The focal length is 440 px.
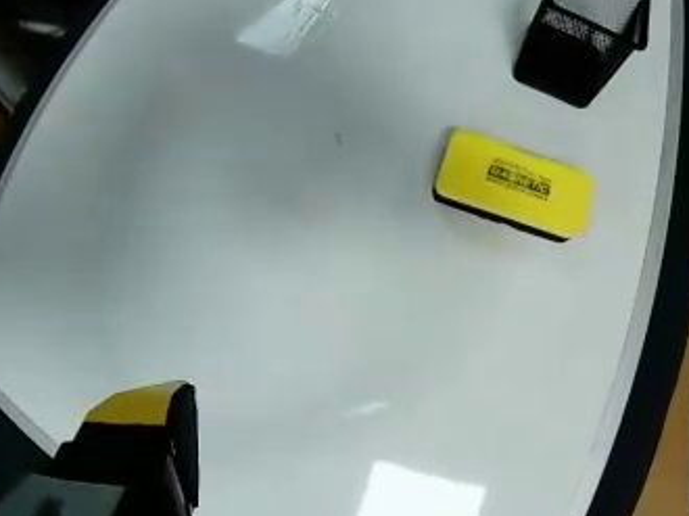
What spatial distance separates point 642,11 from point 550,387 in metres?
0.283

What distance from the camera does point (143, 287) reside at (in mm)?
314

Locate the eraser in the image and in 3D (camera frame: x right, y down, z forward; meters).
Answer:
(512, 186), at (0.112, -0.047, 0.278)

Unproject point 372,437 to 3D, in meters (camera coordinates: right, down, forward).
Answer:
(0.014, 0.122, 0.283)

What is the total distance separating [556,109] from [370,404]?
27.0cm

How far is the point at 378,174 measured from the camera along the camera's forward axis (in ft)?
1.031

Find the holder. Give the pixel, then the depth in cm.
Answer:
(581, 28), 23.0 cm

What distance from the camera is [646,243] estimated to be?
28.8cm

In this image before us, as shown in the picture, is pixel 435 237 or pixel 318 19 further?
pixel 318 19

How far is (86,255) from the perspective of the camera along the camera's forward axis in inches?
12.69

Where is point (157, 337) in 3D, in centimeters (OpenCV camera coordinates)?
(-14.2, 6.1, 30.7)

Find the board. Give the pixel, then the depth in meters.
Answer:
(186, 216), 0.321 meters

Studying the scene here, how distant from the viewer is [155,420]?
9.4 centimetres

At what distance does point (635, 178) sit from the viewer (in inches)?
11.70

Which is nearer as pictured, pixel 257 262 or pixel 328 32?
pixel 257 262

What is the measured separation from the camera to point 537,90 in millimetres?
317

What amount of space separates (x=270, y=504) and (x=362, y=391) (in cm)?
11.1

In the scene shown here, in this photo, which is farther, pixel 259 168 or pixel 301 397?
pixel 259 168

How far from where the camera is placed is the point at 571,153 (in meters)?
0.305

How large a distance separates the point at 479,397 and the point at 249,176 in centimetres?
22.7
